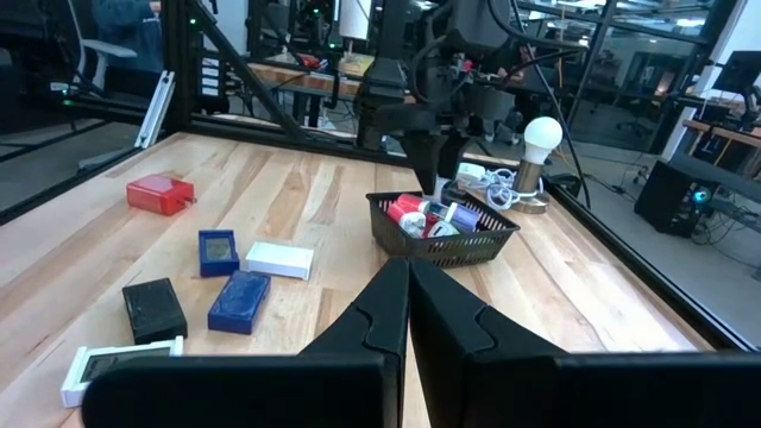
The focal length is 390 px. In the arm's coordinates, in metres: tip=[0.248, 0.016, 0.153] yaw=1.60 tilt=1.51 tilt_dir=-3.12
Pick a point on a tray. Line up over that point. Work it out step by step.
Tray: pixel (464, 247)
Where the gripper would land: below the image
Error right in the image ≈ 0.098 m
Error up in the image ≈ 0.276 m
Image right, in the arm's axes = (cos(yaw), sin(yaw)) = (cos(1.60), sin(1.60)) = (-0.029, 1.000)
Image up, in the arm's axes = (-sin(yaw), cos(yaw)) = (-1.000, -0.029)
Move = error right × image right + error up × image up = 0.098 × (-0.029, 1.000) + 0.276 × (-1.000, -0.029) = (-0.279, 0.090) m
Goal = tip + move = (0.248, 0.016) + (-0.279, 0.090) = (-0.031, 0.106) m
Length of the move = √((-0.279)² + 0.090²) = 0.293 m
Lined up already (within 0.02 m)? 0.293 ≥ 0.02, so no
